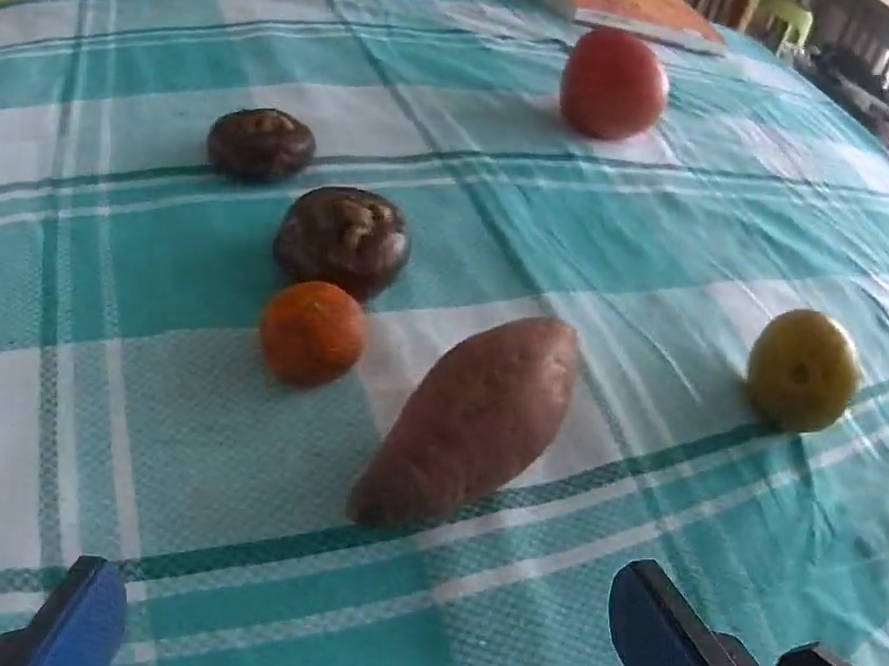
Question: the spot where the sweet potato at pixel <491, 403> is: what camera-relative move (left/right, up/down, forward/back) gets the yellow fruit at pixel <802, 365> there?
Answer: 13.1 centimeters left / 1.2 centimeters down / 3.6 centimeters back

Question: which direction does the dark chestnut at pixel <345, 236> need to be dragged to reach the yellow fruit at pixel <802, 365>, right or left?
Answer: right

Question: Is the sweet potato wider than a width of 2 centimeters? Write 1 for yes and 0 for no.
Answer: 1

